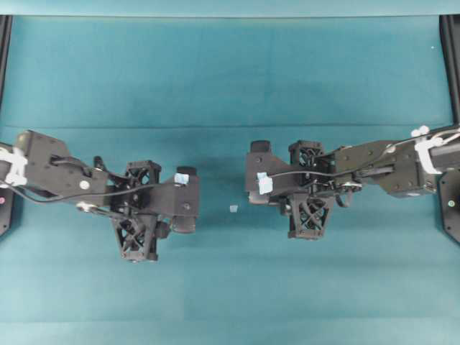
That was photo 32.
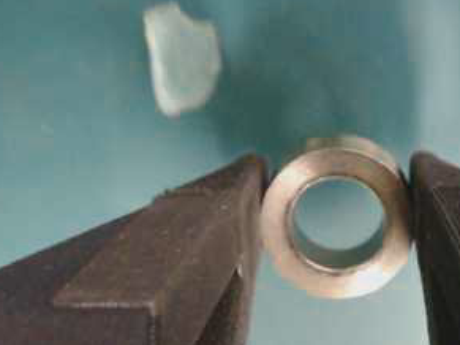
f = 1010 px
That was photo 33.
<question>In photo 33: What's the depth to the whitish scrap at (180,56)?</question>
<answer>approx. 175 millimetres</answer>
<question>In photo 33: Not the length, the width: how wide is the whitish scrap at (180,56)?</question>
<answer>approx. 12 millimetres</answer>
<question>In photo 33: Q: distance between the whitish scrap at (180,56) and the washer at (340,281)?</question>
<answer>approx. 48 millimetres</answer>
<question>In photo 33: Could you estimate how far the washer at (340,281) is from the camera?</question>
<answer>approx. 163 millimetres</answer>
